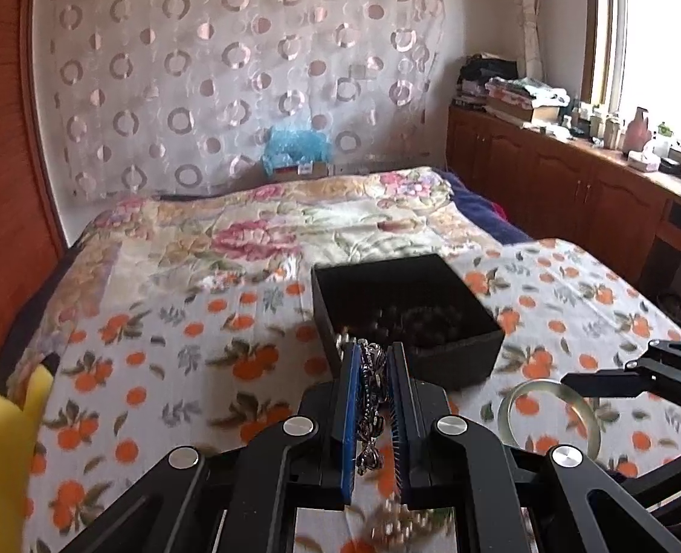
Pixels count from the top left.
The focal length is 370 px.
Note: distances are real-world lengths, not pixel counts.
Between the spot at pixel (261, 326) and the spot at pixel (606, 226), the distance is 1449 mm.
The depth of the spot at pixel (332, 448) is 76 mm.
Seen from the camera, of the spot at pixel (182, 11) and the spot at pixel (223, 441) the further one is the spot at pixel (182, 11).
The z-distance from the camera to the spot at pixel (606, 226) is 1212 mm.
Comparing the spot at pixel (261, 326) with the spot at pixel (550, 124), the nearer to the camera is the spot at pixel (261, 326).
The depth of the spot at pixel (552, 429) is 242 mm.
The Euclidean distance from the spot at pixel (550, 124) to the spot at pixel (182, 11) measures 1995 mm.
